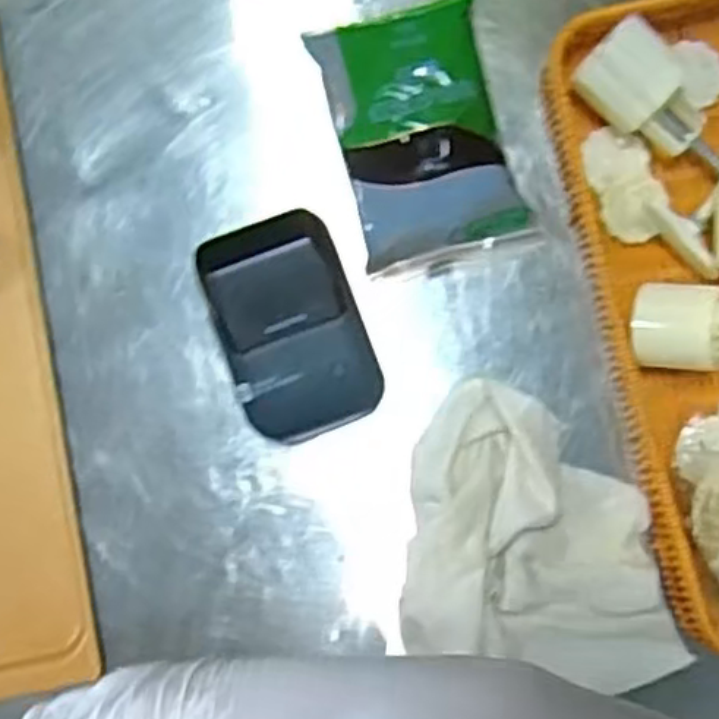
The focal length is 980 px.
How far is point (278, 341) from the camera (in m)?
0.566
